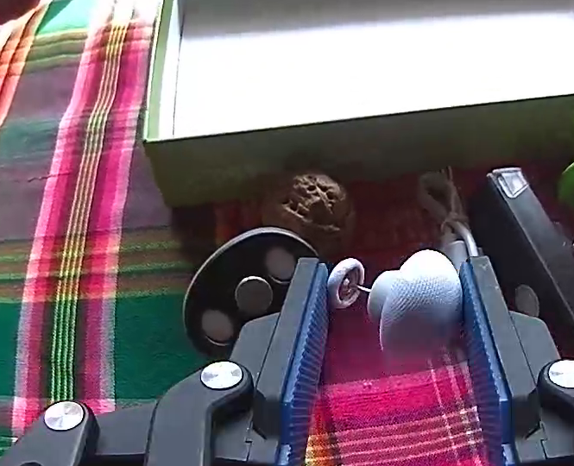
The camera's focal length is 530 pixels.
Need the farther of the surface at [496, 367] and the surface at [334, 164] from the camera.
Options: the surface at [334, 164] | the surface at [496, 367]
the surface at [334, 164]
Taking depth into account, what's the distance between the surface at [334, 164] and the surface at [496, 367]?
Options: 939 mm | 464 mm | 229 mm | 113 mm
113 mm
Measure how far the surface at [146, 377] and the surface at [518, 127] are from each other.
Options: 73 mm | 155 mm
155 mm
